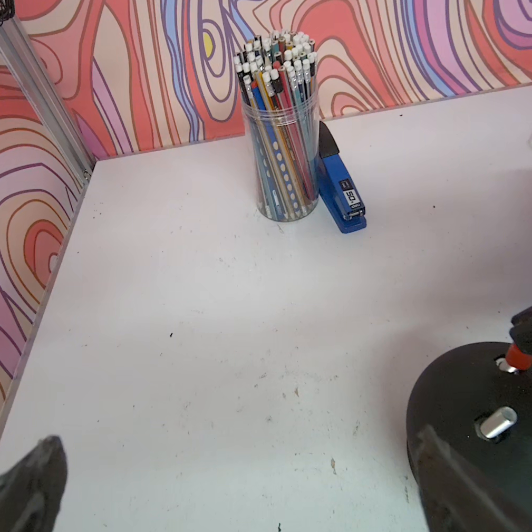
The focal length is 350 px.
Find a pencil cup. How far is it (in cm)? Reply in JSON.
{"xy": [281, 126], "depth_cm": 36.8}
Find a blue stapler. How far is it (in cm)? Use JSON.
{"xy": [339, 186], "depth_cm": 43.1}
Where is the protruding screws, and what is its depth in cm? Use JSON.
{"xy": [498, 423], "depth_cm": 19.6}
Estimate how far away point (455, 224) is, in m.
0.42
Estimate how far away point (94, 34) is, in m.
0.52
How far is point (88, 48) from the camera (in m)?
0.53
